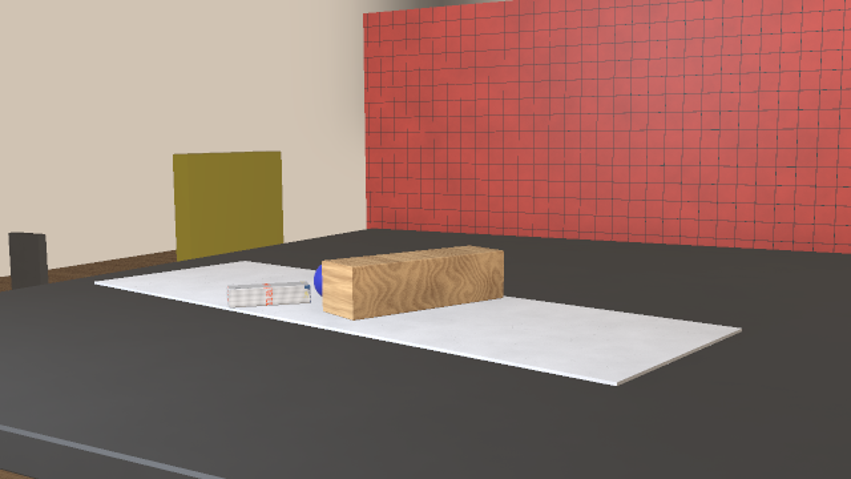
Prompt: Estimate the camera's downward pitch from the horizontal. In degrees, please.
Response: 7 degrees

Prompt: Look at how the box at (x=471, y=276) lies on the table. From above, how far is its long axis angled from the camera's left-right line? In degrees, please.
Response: 37 degrees

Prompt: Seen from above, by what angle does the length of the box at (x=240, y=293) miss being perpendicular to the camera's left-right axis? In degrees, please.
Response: 73 degrees

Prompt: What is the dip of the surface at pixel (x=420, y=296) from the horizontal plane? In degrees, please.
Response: 90 degrees

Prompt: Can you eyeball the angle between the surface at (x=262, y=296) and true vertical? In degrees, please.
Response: 1 degree

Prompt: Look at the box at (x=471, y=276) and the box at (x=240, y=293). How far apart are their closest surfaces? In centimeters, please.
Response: 4.5 cm

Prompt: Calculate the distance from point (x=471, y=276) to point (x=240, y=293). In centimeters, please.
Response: 22.3 cm

